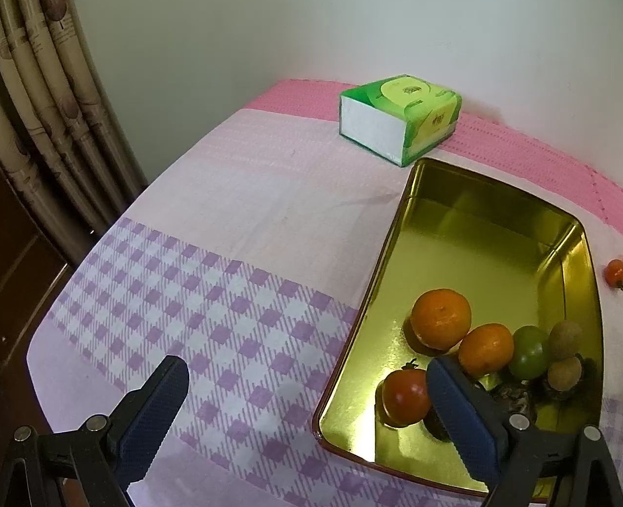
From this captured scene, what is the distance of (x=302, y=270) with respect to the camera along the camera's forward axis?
9.12 inches

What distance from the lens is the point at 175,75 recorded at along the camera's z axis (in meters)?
0.584

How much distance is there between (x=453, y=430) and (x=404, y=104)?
11.76 inches

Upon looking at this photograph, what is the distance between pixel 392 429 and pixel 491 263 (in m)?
0.161

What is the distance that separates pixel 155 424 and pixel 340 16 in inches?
21.08

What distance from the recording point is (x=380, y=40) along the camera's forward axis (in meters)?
0.383

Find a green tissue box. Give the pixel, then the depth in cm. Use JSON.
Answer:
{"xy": [400, 118], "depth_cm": 27.4}

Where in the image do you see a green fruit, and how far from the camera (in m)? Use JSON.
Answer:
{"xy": [529, 351], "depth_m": 0.150}

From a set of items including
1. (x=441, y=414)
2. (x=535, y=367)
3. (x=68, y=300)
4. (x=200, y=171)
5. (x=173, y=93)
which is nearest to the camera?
(x=441, y=414)

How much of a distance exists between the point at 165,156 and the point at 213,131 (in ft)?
1.897

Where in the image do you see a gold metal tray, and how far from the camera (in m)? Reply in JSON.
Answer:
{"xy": [495, 214], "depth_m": 0.246}

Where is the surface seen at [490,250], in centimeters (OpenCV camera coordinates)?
(15.8, -0.5, 23.5)

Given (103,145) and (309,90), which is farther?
(103,145)

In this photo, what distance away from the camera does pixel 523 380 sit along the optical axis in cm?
16.3

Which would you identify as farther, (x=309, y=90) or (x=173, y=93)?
(x=173, y=93)

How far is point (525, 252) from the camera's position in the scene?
23.2 centimetres

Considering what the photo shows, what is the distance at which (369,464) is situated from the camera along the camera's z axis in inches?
4.40

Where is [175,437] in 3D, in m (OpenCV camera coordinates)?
(-0.089, 0.118, 0.156)

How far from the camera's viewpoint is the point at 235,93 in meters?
0.574

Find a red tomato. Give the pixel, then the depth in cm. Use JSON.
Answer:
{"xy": [404, 395], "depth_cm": 14.7}

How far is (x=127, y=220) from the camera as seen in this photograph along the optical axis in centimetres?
28.5
